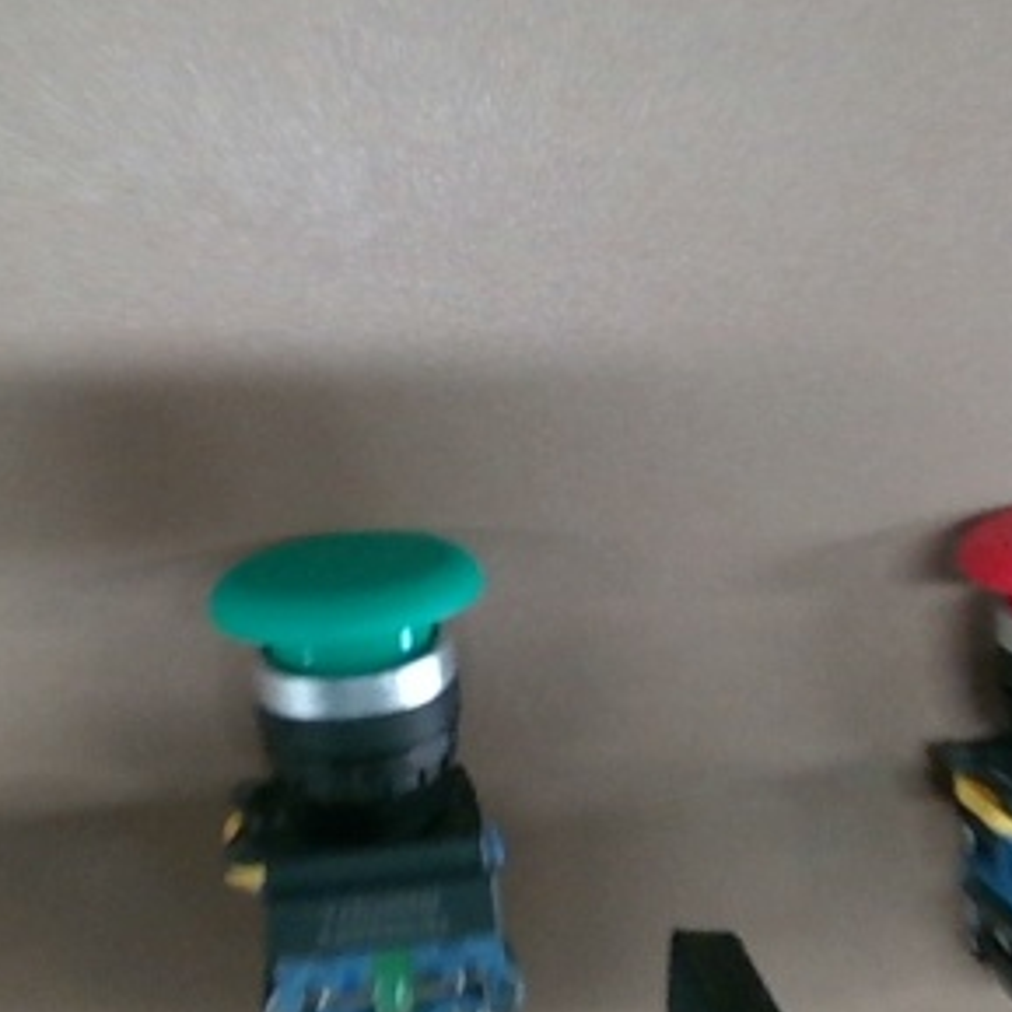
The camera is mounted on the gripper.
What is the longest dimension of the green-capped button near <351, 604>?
~1.5 inches
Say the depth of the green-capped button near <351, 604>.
~7.6 inches
